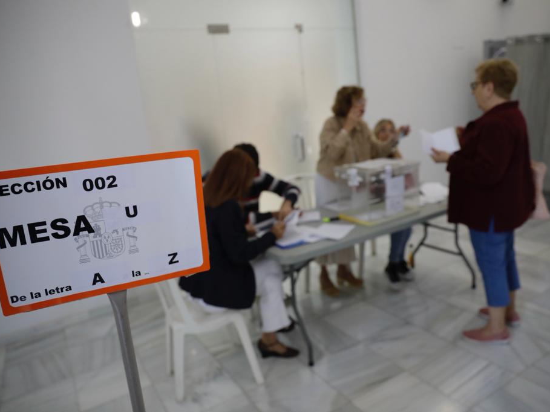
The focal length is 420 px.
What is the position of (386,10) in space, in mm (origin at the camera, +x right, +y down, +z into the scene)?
(1121, -1971, 4251)

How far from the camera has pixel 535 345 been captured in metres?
2.43

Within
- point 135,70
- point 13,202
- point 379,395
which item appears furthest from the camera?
point 135,70

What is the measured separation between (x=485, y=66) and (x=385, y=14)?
7.84 feet

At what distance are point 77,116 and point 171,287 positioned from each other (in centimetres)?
161

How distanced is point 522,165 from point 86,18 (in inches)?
114

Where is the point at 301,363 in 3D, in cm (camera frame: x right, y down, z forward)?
(15, 93, 248)

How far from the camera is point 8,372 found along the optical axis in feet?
8.79

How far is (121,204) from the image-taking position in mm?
981

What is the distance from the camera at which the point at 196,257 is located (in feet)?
3.48

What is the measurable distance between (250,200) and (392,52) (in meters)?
2.47

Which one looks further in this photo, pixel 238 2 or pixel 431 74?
pixel 431 74

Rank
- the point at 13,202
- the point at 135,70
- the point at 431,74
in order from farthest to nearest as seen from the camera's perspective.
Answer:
the point at 431,74 > the point at 135,70 > the point at 13,202

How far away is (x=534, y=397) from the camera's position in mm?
2024

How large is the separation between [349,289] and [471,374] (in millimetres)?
1238

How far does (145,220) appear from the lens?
3.30 ft

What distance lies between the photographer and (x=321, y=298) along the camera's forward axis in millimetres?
3249

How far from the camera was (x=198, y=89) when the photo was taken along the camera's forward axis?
3.44 m

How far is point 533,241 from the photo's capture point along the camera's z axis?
395cm

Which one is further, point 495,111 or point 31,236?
point 495,111

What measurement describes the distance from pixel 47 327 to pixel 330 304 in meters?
2.11

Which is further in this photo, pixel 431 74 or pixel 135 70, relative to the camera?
pixel 431 74

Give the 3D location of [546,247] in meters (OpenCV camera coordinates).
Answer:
(2.42, 0.38, 3.78)
